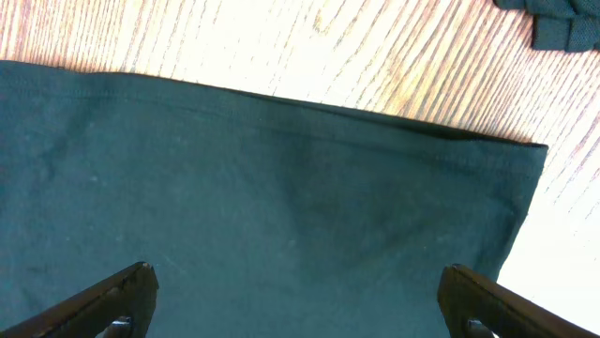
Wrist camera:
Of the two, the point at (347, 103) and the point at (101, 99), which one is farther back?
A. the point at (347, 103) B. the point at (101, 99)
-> B.
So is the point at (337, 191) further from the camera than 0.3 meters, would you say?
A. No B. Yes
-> A.
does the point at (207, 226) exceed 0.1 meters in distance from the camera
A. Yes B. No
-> A.
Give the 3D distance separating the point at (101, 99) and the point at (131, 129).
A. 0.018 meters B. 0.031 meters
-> B.
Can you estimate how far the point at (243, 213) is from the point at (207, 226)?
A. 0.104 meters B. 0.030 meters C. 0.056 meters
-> B.
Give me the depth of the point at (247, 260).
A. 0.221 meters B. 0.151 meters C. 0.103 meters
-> A.
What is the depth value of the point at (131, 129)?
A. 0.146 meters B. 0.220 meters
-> B.
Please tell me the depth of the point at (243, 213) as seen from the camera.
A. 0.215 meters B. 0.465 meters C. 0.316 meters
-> A.
